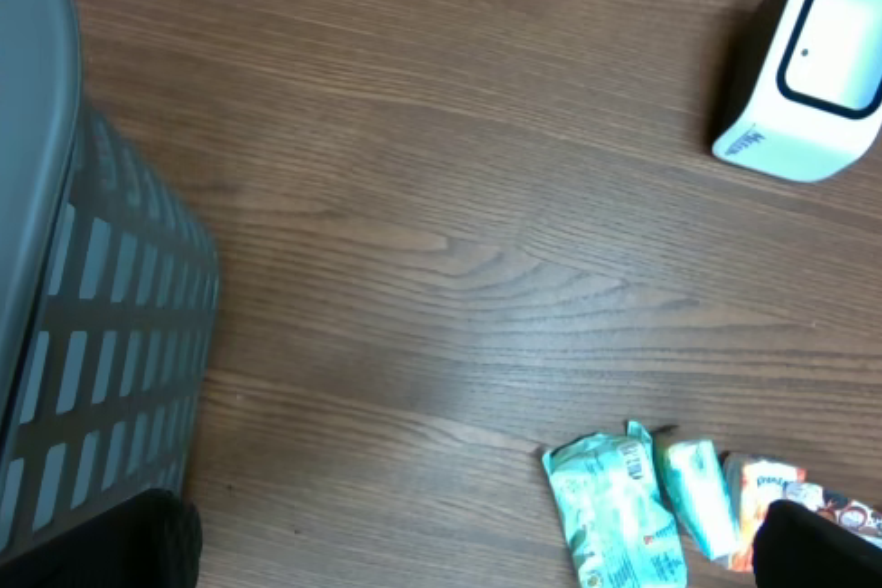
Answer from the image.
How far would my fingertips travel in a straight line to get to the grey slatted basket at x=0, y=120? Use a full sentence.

The grey slatted basket sits 4.9 inches from the gripper's fingertips.

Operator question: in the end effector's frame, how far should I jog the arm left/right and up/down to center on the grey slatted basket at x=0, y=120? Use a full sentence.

The alignment correction needed for the grey slatted basket at x=0, y=120 in the tool frame is 3.8 inches to the left and 2.2 inches up.

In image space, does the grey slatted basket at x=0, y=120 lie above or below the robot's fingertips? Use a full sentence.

The grey slatted basket at x=0, y=120 appears above the robot's fingertips in the picture.

